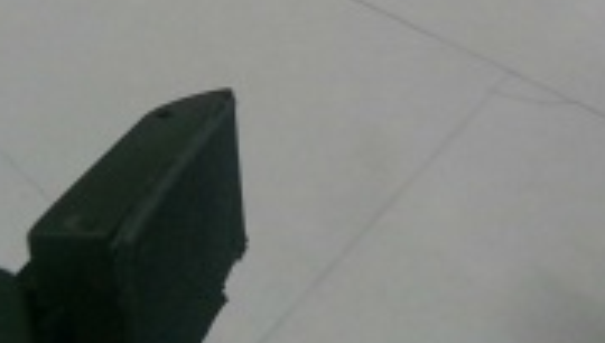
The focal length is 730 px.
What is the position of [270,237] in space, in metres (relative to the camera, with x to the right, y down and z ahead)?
(-0.006, 0.014, 0.167)

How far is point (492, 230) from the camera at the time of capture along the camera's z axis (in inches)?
5.94

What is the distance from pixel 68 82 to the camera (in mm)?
218

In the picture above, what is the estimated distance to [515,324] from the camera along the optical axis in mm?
138

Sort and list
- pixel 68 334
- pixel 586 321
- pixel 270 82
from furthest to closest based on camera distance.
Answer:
1. pixel 270 82
2. pixel 586 321
3. pixel 68 334

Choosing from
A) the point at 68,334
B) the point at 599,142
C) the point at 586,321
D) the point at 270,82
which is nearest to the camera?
the point at 68,334

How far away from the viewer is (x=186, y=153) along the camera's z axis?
84mm

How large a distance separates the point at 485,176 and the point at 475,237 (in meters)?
0.015

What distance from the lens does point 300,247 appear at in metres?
0.163

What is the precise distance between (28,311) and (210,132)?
0.029 m

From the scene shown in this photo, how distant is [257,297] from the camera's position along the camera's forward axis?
0.523ft

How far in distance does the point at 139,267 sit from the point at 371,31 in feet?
0.450

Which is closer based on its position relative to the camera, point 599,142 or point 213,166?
point 213,166

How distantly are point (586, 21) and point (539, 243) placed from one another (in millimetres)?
65

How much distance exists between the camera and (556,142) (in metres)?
0.158

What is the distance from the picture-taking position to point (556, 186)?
15.2 centimetres

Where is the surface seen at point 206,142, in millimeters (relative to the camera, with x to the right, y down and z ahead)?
(-11, -4, 89)

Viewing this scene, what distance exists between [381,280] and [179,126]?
75 millimetres

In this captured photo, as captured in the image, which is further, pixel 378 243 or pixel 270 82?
pixel 270 82

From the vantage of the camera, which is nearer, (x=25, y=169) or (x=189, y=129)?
(x=189, y=129)

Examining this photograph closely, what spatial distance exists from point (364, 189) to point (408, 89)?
0.031 metres

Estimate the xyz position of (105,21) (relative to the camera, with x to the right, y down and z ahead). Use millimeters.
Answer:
(-58, -46, 231)

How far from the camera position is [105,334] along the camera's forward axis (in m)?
0.071
